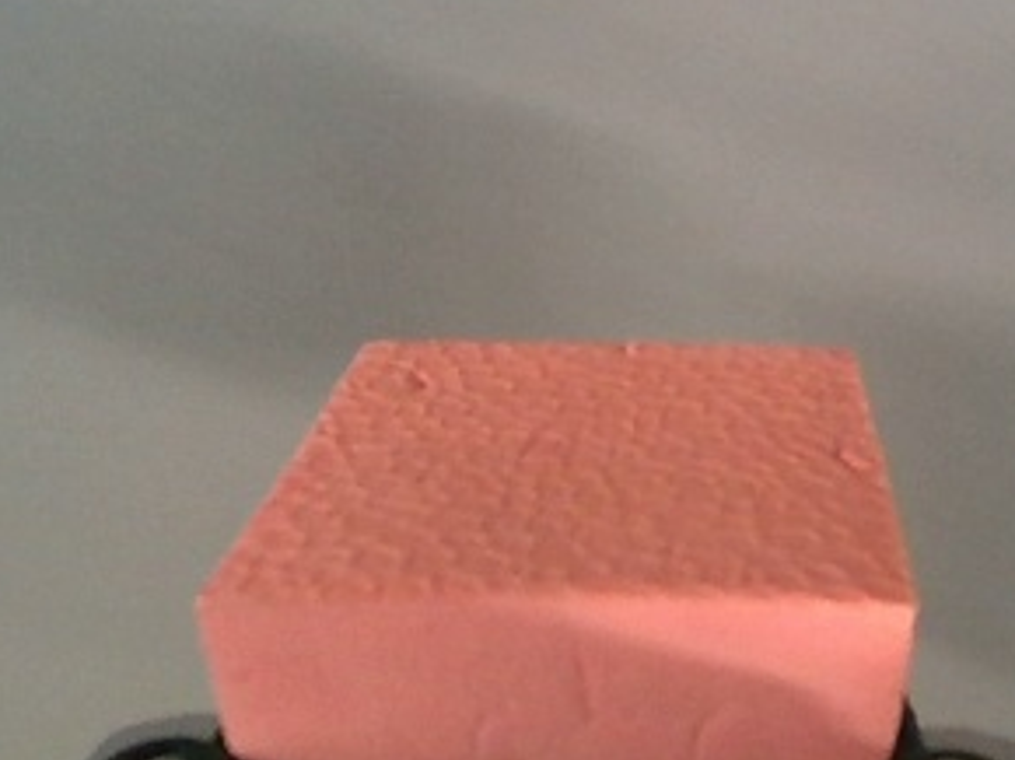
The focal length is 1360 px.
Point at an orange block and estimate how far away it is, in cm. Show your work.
Position in the image: (565, 618)
Edges: (215, 681), (904, 681)
Size in the image = 904 - 215 = 689 px
Physical size ~ 5.8 cm
Distance from the camera = focal length * physical size / size in the image = 1360 * 5.8 / 689 = 11.4 cm
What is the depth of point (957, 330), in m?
0.264
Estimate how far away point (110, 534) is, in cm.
30.6
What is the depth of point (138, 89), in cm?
27.9
